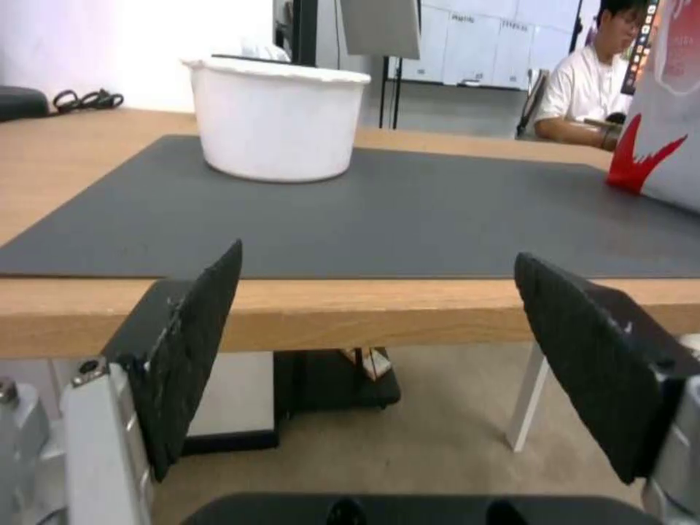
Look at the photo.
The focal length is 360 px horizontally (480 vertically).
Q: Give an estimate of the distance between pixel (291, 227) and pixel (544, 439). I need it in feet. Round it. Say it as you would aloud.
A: Four feet
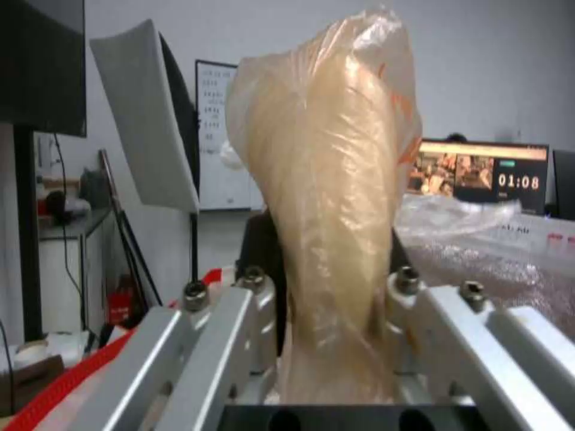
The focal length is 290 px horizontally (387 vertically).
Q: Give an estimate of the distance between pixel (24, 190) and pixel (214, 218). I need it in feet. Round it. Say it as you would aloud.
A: Six feet
